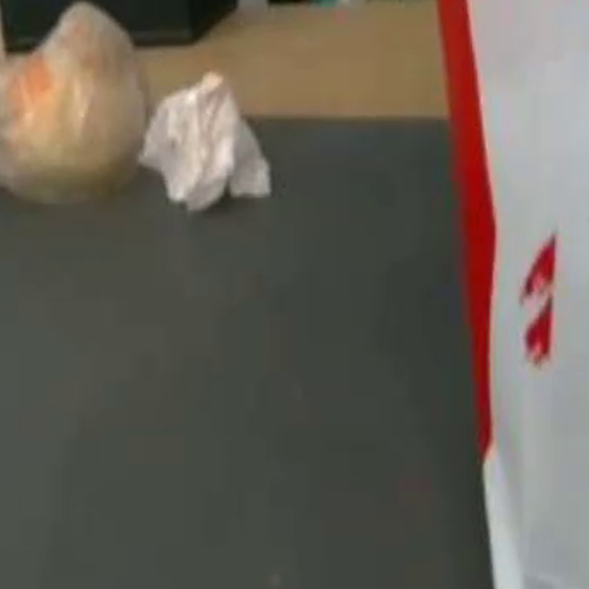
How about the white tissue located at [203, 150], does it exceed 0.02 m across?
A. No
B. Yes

B

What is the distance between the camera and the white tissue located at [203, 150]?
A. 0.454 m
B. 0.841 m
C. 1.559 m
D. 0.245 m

A

